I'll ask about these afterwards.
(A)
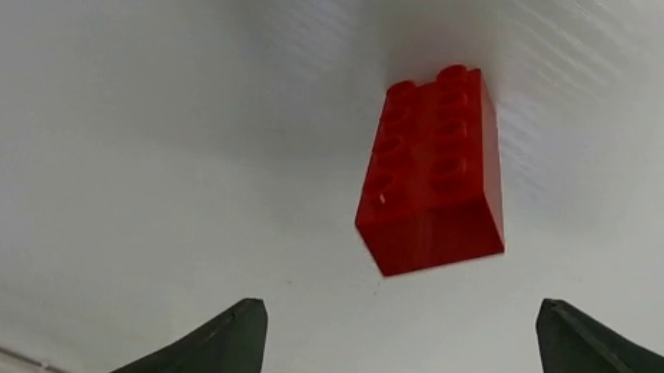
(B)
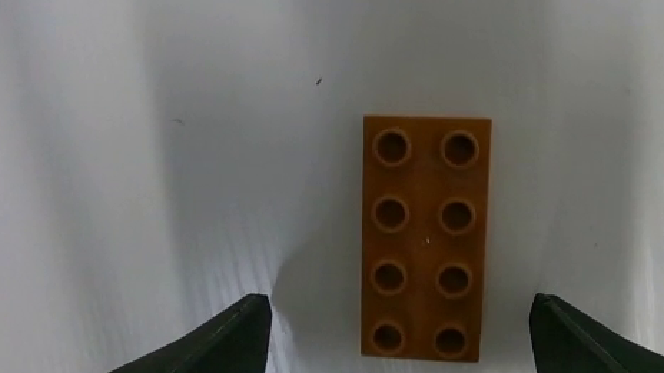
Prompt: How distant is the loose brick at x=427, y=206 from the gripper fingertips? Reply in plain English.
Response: The gap from the gripper tips to the loose brick at x=427, y=206 is around 1.2 inches.

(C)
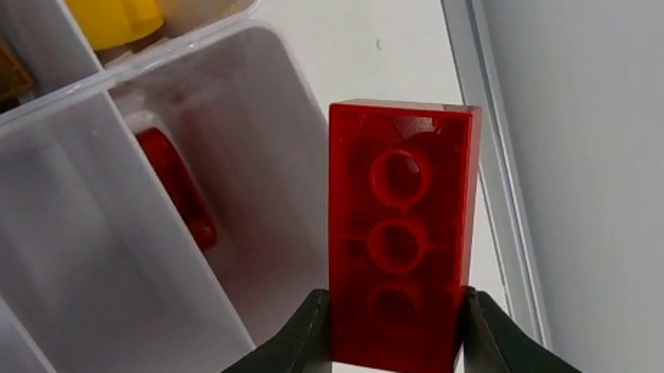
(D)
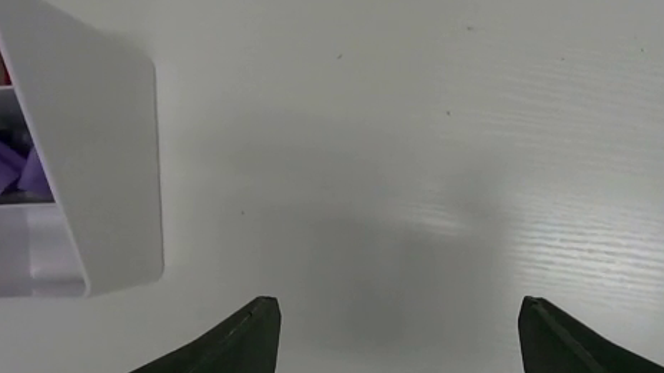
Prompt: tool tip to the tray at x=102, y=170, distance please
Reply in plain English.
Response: The straight-line distance between the gripper tips and the tray at x=102, y=170 is 8.6 inches.

